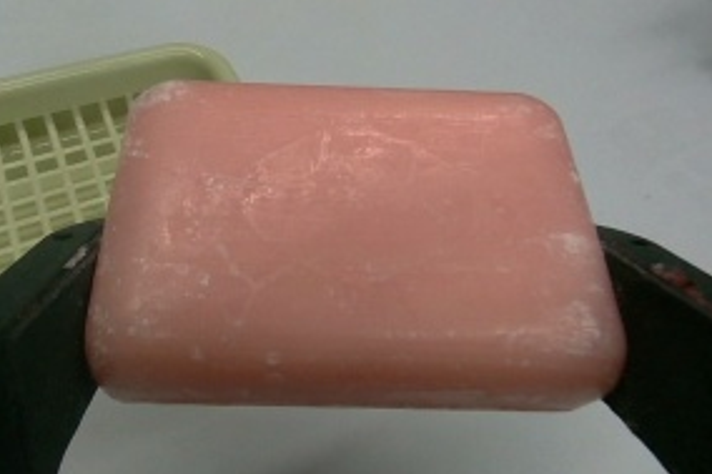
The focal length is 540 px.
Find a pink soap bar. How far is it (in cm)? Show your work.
Position in the image: (349, 262)
Endpoints: (103, 241), (599, 250)
Span in the image = √((599 − 103)² + (250 − 241)²) = 496 px
Physical span ≈ 6.9 cm
Depth = focal length × physical span / span in the image = 540 × 6.9 / 496 = 7.5 cm
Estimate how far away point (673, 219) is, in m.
0.210
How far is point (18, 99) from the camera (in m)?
0.182
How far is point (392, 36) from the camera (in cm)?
26.9
